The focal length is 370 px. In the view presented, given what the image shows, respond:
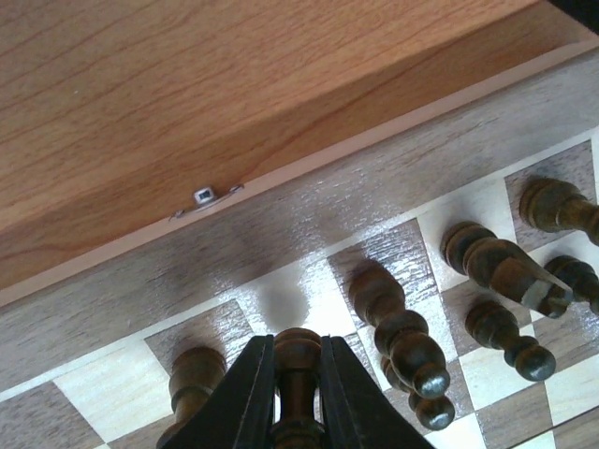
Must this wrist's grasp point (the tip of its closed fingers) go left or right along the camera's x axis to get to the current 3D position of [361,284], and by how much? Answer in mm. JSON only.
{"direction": "right", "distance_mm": 19}

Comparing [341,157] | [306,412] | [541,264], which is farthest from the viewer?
[541,264]

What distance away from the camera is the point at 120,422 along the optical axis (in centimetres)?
11.9

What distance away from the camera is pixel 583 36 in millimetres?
129

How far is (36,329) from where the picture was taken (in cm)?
10.4

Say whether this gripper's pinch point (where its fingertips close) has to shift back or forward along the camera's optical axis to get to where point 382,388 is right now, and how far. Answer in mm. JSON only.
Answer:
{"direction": "back", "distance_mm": 31}

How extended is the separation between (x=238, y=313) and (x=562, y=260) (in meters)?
0.111

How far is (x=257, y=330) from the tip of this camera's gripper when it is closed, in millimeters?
25

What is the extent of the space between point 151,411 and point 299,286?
0.212 ft

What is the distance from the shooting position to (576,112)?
111mm

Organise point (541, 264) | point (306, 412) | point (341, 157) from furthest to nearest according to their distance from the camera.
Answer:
point (541, 264)
point (341, 157)
point (306, 412)

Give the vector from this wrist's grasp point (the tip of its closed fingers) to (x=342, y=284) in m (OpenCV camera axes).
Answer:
(0.014, -0.016, 0.021)

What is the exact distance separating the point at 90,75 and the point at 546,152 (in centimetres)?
14.1

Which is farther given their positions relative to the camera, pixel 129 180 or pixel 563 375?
pixel 563 375

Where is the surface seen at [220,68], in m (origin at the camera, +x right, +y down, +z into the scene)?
(-0.023, -0.049, 0.113)

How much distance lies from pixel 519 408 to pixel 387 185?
0.114m

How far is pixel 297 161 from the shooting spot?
12.5 centimetres

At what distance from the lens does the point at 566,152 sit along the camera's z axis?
11.4cm

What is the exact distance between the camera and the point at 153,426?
121 millimetres

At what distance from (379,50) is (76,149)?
102 mm

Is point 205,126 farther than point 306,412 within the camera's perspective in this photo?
Yes

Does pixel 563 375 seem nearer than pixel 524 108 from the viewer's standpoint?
No

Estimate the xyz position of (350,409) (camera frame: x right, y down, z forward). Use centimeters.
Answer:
(0.9, 3.1, 6.1)

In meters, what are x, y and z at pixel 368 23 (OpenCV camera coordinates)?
(0.023, -0.065, 0.116)

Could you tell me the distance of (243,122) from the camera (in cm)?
11.9

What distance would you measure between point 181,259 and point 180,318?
0.064 ft

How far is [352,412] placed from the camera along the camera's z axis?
6.1 cm
